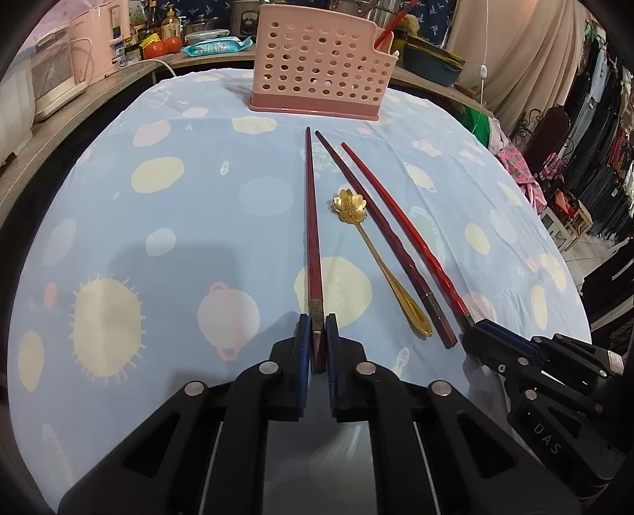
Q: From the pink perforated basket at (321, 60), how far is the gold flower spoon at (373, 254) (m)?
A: 0.243 meters.
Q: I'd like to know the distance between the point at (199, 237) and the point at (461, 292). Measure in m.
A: 0.191 meters.
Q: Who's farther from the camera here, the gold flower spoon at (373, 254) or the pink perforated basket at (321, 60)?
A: The pink perforated basket.
